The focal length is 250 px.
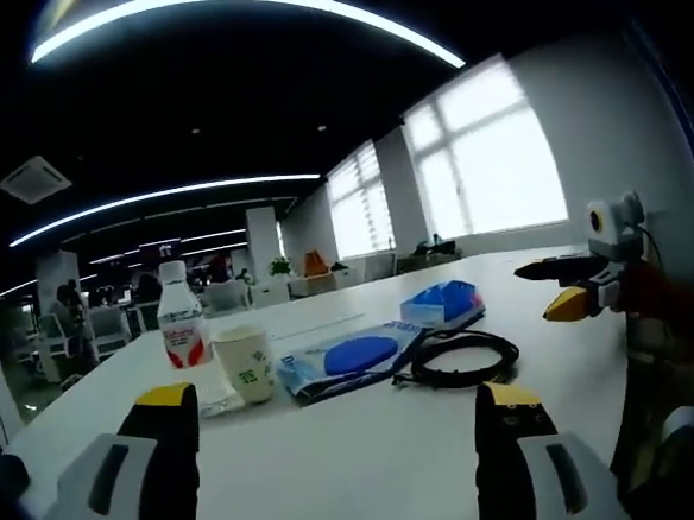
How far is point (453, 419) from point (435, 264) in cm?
256.3

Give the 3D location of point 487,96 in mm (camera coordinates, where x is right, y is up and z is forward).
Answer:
(1495, 1745, 1920)

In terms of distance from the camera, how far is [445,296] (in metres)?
0.390

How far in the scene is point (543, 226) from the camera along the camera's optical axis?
68.33 inches

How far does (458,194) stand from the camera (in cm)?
258.9

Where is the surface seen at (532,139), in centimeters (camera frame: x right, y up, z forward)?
(173.3, 114.1, 164.8)

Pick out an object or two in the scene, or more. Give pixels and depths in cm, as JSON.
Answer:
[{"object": "table", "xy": [359, 480], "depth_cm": 12.0}, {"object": "flat blue packet", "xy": [347, 359], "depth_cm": 31.9}]

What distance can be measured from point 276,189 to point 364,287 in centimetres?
465.7

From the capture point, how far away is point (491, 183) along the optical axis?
7.223 ft

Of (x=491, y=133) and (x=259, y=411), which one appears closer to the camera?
(x=259, y=411)

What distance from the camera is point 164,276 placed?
0.767 ft

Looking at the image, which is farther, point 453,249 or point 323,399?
point 453,249

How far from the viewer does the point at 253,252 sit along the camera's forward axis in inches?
203.67

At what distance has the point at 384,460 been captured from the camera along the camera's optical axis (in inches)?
5.42

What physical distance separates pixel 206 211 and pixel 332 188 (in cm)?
279.5

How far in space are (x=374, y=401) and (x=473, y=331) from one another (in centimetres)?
17.9

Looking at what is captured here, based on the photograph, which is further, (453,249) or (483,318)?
(453,249)

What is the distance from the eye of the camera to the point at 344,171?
14.927ft
